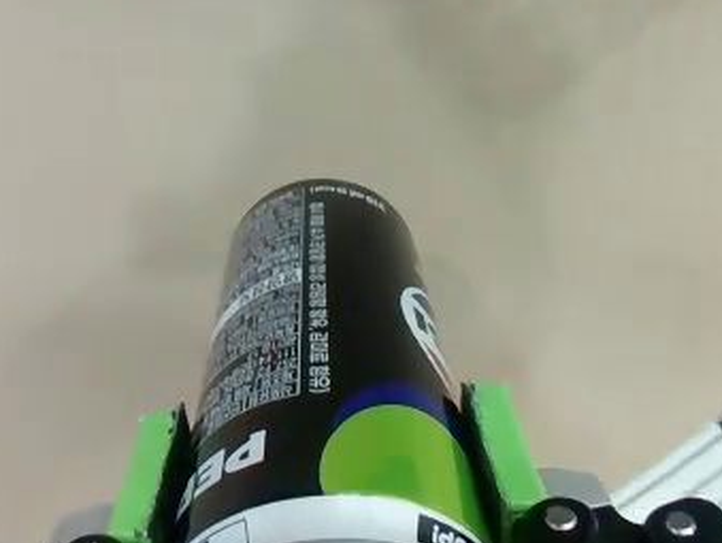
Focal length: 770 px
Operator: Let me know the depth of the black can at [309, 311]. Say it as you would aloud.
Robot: fourteen centimetres
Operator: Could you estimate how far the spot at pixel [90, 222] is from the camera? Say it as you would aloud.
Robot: twenty-seven centimetres
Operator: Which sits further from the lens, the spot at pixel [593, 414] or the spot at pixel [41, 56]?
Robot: the spot at pixel [593, 414]
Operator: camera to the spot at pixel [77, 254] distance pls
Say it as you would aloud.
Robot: twenty-seven centimetres
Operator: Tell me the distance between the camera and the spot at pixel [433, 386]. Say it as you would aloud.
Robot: thirteen centimetres
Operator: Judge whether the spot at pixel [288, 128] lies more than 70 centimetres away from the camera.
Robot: nope
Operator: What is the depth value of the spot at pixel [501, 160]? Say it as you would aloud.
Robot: twenty-eight centimetres
